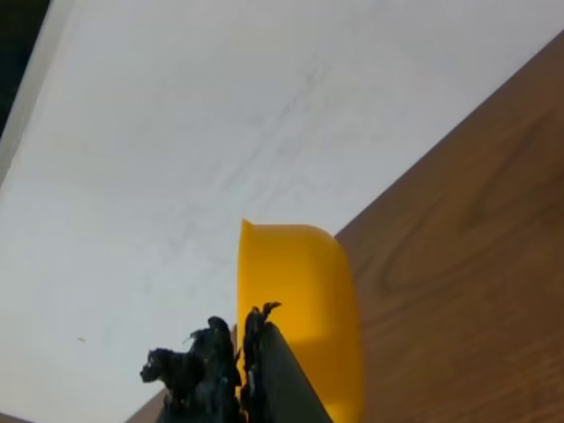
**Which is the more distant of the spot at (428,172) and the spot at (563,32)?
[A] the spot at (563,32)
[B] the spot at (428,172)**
B

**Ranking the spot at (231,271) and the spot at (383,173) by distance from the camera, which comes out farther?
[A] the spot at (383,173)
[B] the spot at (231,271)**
B

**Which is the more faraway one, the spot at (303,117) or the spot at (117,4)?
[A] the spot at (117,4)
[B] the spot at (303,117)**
B

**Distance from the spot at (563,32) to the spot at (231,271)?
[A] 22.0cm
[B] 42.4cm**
B

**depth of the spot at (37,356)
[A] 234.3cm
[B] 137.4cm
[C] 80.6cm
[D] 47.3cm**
C

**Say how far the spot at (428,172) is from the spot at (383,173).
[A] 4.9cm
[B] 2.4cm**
A

